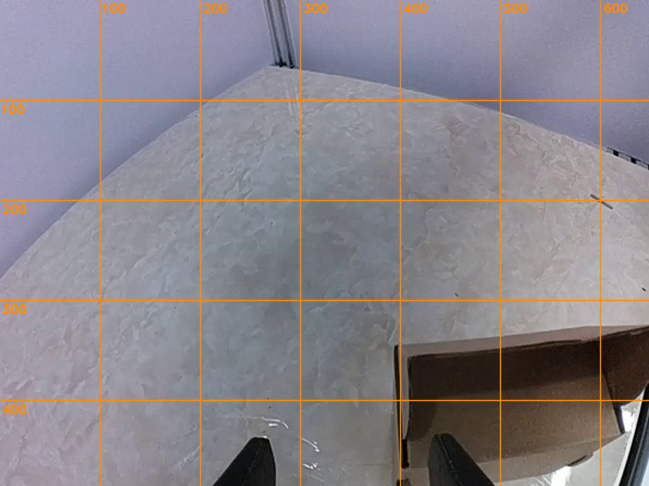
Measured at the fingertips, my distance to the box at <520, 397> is one hundred one millimetres.
